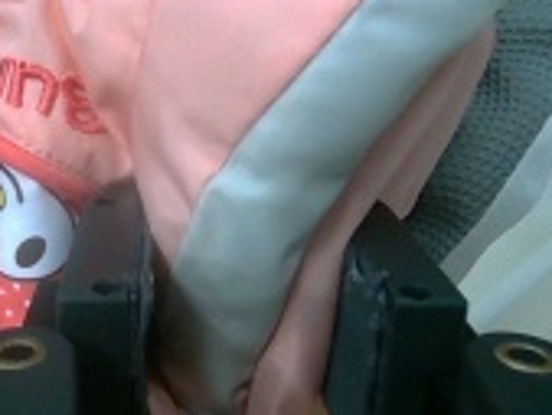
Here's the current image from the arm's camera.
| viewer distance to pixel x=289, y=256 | 8.6cm. |
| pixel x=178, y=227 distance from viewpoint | 8.8cm. |
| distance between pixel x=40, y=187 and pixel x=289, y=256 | 4.6cm. |
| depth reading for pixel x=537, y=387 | 6.9cm. |
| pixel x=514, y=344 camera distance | 7.7cm. |
